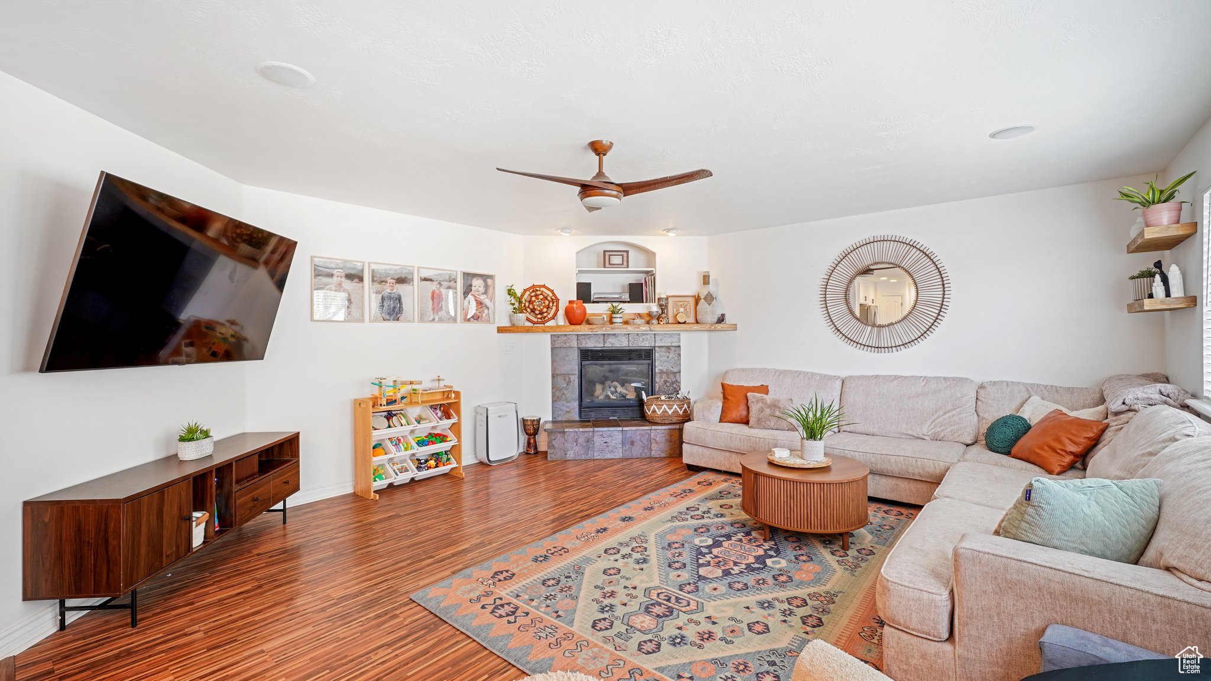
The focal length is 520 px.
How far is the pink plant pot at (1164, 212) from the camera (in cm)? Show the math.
Opposite edges: (1141, 216), (1181, 211)
Physical size ≈ 22.8 cm
Apparent size = sqrt((1181 - 1141)^2 + (216 - 211)^2) = 40 px
Distance = focal length * physical size / apparent size = 520 * 22.8 / 40 = 296.4 cm
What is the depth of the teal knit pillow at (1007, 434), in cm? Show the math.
Opposite edges: (1018, 414), (990, 451)
Physical size ≈ 33.2 cm
Apparent size = sqrt((1018 - 990)^2 + (451 - 414)^2) = 46 px
Distance = focal length * physical size / apparent size = 520 * 33.2 / 46 = 375.3 cm
